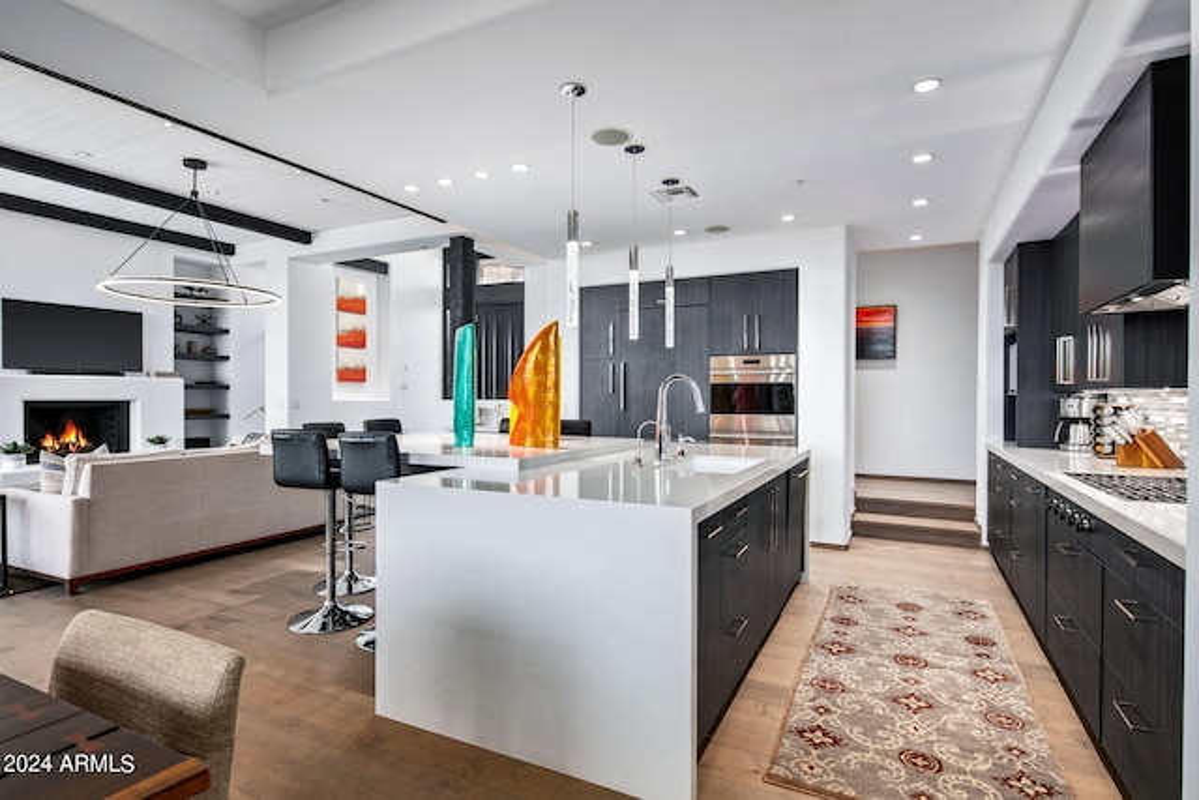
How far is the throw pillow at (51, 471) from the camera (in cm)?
405.9
